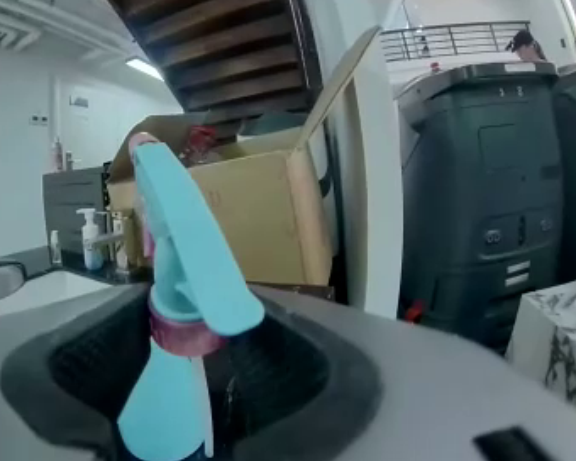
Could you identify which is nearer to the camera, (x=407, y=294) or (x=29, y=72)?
(x=407, y=294)

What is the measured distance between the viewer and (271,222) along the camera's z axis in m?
0.522

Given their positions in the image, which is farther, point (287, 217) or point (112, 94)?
point (112, 94)

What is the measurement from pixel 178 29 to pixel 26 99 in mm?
1738

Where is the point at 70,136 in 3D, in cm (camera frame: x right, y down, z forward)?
(-232.2, -94.3, 196.5)

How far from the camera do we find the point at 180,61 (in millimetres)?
1695

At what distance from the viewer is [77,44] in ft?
5.591

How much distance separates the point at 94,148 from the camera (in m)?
2.313

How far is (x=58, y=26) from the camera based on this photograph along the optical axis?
3.640 ft

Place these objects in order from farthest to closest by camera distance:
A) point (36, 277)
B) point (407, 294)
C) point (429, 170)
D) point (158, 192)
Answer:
point (407, 294) > point (429, 170) > point (36, 277) > point (158, 192)

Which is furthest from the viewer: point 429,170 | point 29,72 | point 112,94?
point 112,94

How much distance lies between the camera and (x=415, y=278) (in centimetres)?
94.5

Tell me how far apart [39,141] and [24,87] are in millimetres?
598

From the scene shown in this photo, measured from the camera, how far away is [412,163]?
2.967ft

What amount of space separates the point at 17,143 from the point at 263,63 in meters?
2.441

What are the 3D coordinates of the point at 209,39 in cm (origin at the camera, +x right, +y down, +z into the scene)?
(-52.8, -149.4, 159.7)

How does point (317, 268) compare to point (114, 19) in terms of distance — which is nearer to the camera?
point (317, 268)

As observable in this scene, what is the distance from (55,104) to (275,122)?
2.450 meters

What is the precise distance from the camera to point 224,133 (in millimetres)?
2459

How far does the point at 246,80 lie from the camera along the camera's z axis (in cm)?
208.3

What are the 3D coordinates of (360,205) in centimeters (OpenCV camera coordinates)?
(21.4, -6.7, 79.9)

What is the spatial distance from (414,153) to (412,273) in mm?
409

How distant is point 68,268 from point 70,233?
51.4cm
